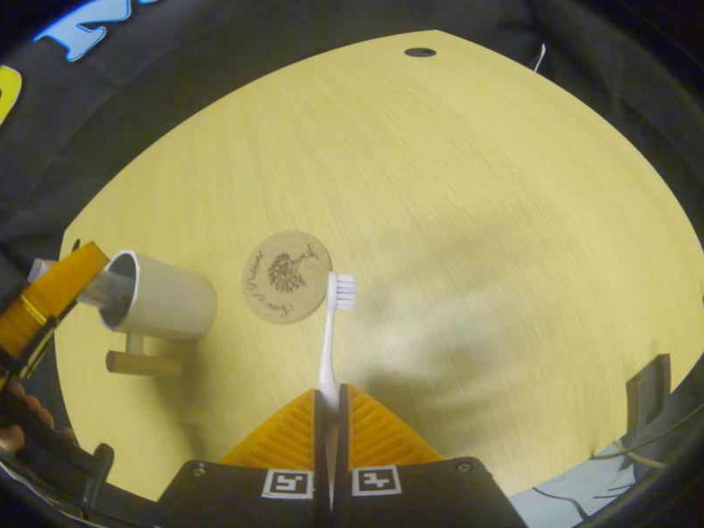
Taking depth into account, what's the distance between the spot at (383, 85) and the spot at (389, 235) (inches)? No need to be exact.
about 12in

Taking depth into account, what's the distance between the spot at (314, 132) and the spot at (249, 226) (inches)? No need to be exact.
about 6in

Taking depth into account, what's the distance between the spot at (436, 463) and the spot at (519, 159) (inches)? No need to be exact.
about 12in

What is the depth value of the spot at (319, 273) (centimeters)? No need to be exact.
about 24cm

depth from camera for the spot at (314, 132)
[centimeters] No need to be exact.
about 33cm

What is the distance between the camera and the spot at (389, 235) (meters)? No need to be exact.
about 0.25m

